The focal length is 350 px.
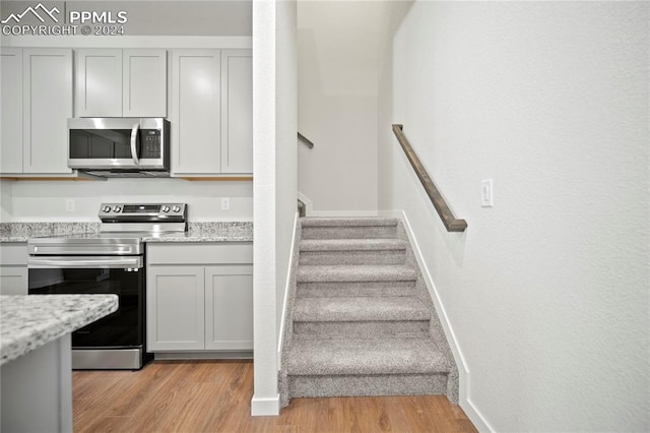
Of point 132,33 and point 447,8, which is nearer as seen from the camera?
point 447,8

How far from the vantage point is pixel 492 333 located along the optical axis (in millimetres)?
1551

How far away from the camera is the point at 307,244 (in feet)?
9.08

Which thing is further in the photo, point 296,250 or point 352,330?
point 296,250

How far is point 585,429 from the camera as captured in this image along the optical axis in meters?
1.04

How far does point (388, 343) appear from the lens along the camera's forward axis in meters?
2.15

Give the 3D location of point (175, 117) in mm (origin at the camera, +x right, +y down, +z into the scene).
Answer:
(-1211, -800, 2867)

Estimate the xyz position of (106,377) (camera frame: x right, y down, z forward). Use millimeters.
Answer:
(-1420, 1044, 2301)

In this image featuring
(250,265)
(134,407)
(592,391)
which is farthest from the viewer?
(250,265)

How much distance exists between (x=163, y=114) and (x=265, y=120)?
1494mm

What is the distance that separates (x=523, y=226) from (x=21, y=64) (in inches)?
145

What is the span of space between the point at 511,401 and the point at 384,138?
2849mm

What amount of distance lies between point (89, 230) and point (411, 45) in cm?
310

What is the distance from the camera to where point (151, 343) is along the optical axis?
8.16ft

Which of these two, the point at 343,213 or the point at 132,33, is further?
the point at 343,213

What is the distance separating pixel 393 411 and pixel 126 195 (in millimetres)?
2763

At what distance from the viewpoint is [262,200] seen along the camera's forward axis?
1.80 meters

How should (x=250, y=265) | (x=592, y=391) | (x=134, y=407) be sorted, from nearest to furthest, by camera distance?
(x=592, y=391)
(x=134, y=407)
(x=250, y=265)

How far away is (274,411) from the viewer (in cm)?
179

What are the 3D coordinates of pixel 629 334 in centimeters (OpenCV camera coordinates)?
(77, 30, 90)

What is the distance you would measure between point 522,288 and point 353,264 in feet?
4.95

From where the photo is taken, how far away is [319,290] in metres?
2.48

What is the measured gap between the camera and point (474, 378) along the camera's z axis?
172 cm
